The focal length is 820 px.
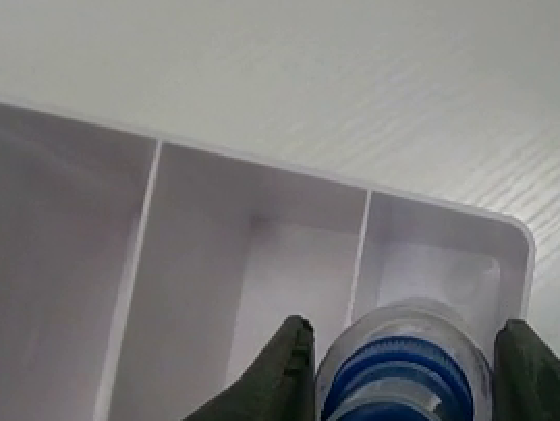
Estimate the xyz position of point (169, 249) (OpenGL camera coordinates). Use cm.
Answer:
(-2.8, -1.0, -21.6)

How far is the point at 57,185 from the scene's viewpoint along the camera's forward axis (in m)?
0.252

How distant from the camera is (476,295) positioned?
287 millimetres

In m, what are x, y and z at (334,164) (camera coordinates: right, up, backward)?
(0.021, 0.017, -0.308)

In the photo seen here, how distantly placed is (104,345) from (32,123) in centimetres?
12.5

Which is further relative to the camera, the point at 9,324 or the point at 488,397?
the point at 9,324

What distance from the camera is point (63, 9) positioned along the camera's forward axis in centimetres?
33.8

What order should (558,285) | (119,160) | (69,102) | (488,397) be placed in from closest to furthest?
(488,397), (119,160), (558,285), (69,102)

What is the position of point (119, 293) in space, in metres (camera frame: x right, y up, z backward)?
(-0.057, -0.030, -0.311)

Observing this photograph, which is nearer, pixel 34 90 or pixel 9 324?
pixel 9 324

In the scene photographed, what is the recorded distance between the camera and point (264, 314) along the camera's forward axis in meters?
0.300

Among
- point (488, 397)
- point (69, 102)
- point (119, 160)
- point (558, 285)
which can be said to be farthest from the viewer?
point (69, 102)

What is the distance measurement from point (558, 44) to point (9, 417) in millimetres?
226

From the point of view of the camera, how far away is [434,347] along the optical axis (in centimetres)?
12.9

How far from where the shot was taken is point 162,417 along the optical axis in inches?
9.32

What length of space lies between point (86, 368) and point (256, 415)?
0.683ft

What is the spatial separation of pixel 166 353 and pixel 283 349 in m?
0.109

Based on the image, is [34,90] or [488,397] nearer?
[488,397]

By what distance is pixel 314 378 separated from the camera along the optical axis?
0.130 metres

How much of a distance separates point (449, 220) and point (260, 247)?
0.095 m

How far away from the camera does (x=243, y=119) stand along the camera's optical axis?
317 mm

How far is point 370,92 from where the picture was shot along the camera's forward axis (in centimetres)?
31.0

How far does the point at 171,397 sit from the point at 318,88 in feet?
0.434
